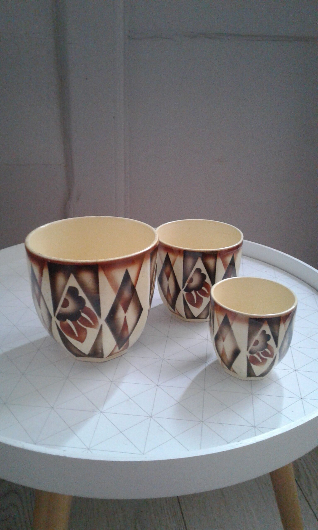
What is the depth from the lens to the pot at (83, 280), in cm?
47.6
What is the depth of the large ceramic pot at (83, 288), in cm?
47.6
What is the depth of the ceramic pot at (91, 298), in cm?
47.6
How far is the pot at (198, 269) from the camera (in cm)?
54.8
